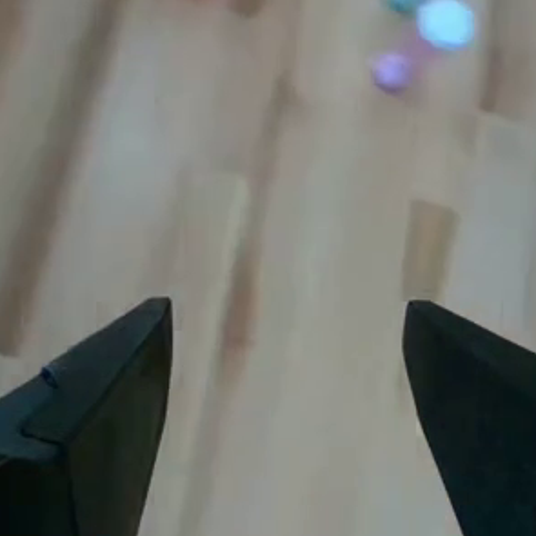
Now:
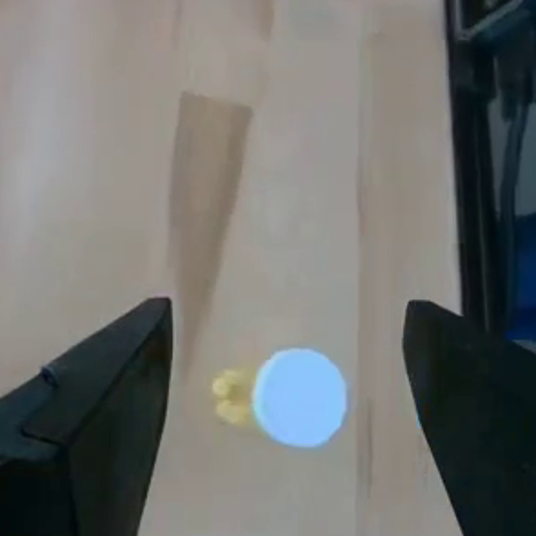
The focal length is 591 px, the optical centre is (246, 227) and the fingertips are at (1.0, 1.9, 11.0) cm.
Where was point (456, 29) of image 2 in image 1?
out of view
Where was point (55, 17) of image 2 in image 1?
[332, 136]
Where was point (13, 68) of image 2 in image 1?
[305, 172]
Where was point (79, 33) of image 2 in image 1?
[347, 149]
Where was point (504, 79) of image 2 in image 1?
out of view
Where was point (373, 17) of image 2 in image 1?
out of view
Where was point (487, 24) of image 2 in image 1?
out of view
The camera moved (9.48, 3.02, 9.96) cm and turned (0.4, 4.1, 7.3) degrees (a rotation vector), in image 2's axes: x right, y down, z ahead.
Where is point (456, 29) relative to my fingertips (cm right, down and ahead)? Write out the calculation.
Match in image 1: out of view, so can't triangulate
Estimated depth: about 28.9 cm
Right of the camera = (x - centre x) * depth / focal length = (456 - 246) * 28.9 / 591 = 10.3 cm
Down from the camera = (y - centre y) * depth / focal length = (29 - 227) * 28.9 / 591 = -9.7 cm
Offset = (right, down, depth) - fingertips = (10.3, -9.7, 28.9) - (1.0, 1.9, 11.0) = (9.3, -11.6, 17.9) cm
Would the fingertips close on that exact spot? no
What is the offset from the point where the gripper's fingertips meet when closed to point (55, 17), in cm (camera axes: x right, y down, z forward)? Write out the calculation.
Match in image 1: (332, 136)
Lens distortion: small
Without the rotation = (332, 136) rotated by (-0.4, -4.1, -7.3) degrees = (277, 133)
Disparity in x = 277 - 55 = 222 px
Pixels from centre = 277 - 246 = 31 px
Depth = (focal length * move right - pixels from centre * move ahead) / disparity = (591 * 9.48 - 31 * 9.96) / 222 = (5602.68 - 308.76) / 222 = 5293.92 / 222 = 23.8 cm
Right of the camera = (x - centre x) * depth / focal length = (55 - 246) * 23.8 / 591 = -7.7 cm
Down from the camera = (y - centre y) * depth / focal length = (17 - 227) * 23.8 / 591 = -8.5 cm
Offset = (right, down, depth) - fingertips = (-7.7, -8.5, 23.8) - (1.0, 1.9, 11.0) = (-8.7, -10.4, 12.8) cm
Would the fingertips close on that exact spot? no
